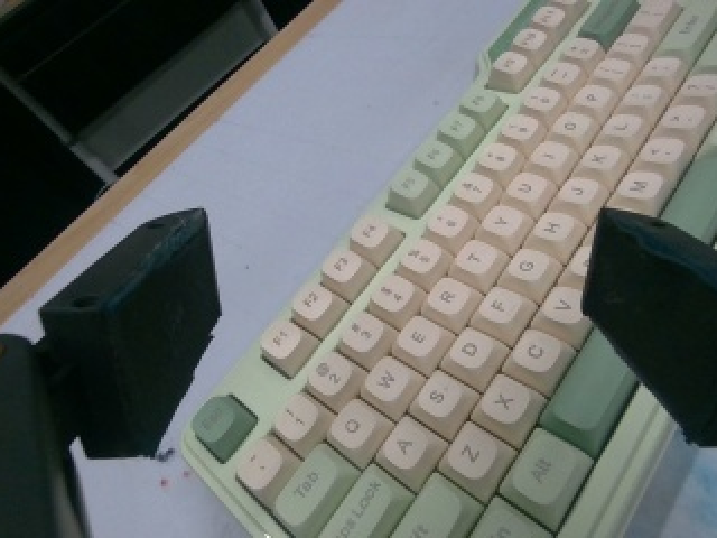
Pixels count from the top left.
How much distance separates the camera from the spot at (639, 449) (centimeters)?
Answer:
13.2 centimeters from the camera.
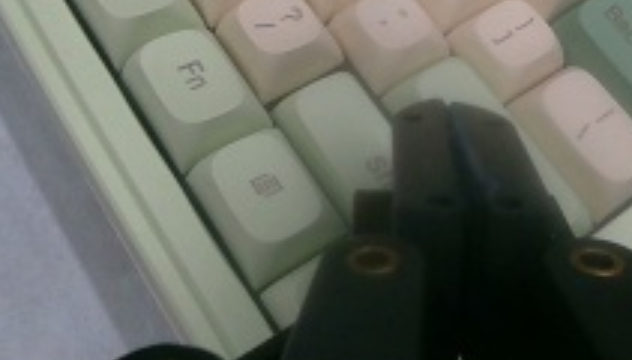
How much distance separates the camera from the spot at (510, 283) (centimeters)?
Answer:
7.5 centimeters from the camera.
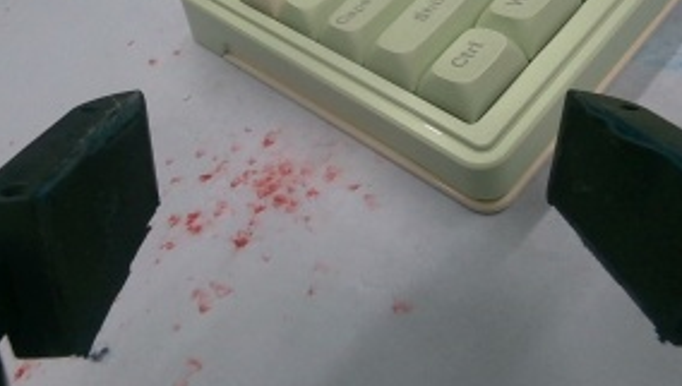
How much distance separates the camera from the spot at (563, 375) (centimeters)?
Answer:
11.1 centimeters from the camera.
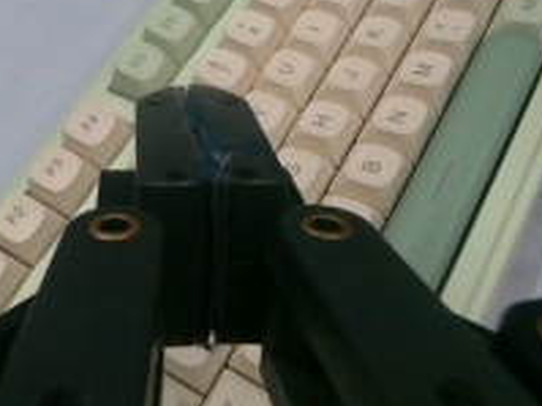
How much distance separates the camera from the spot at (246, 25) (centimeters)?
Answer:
20.0 centimeters from the camera.
